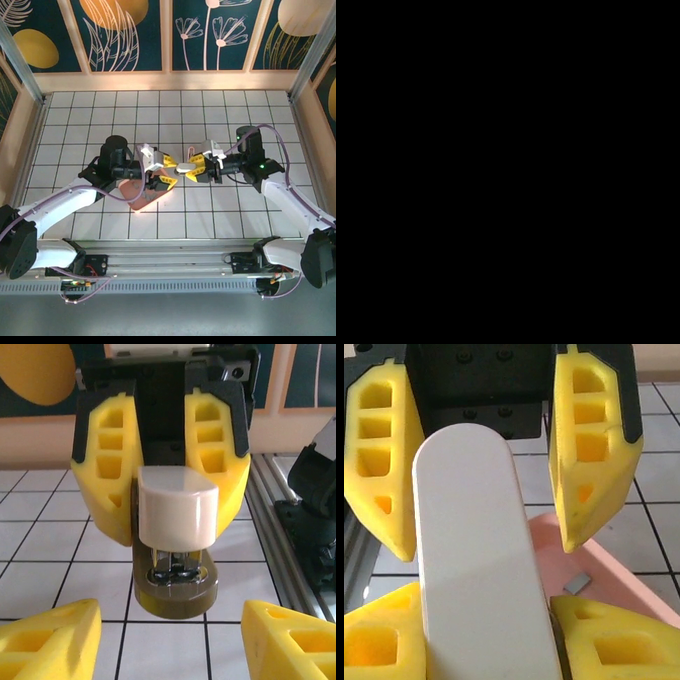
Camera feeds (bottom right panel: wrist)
What is the up/down distance the TCP must travel in the tool frame to align with the whitish stapler at pixel <482, 563>, in m? No need to be exact. Return JSON. Positive means up.

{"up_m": 0.02}

How far does the arm still need to advance before the fingertips are even with the pink tray at pixel <644, 588>, in m? No need to be exact. Return JSON.

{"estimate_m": 0.18}

Where's the pink tray at pixel <644, 588> relative to the claw, left or right? Return JSON.

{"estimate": "right"}

How far off is the whitish stapler at pixel <482, 563> from whoever took this picture, in m? No need to be exact. Return JSON.

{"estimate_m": 0.07}

